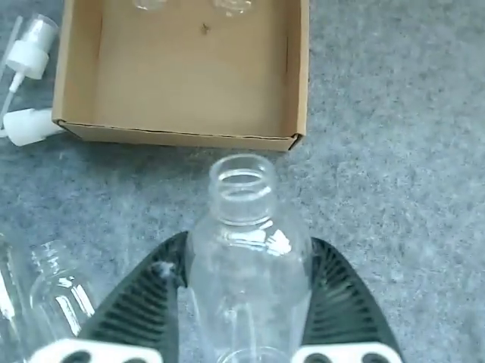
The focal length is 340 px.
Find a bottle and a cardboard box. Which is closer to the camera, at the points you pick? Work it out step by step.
Bottle: at (63, 300), depth ~ 22.7 cm
Cardboard box: at (184, 75), depth ~ 25.4 cm
Compare the depths: 22.7 < 25.4
Closer: bottle
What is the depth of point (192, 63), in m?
0.256
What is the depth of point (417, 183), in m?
0.252
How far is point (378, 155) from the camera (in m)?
0.253
